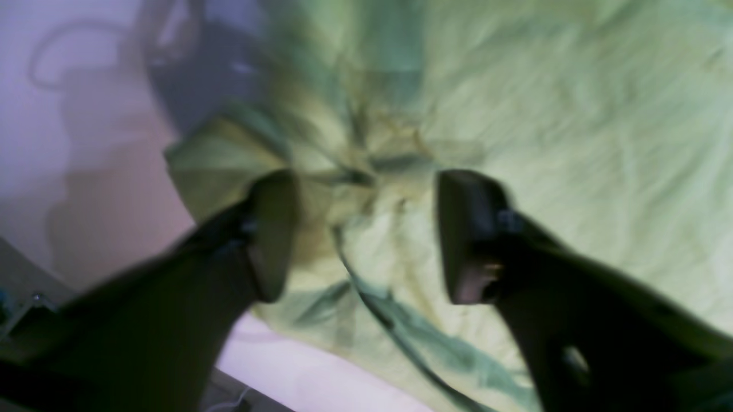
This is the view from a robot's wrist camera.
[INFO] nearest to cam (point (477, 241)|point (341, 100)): point (477, 241)
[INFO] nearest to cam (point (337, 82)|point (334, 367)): point (337, 82)
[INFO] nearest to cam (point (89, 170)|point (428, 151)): point (428, 151)
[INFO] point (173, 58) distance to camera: 13.4 centimeters
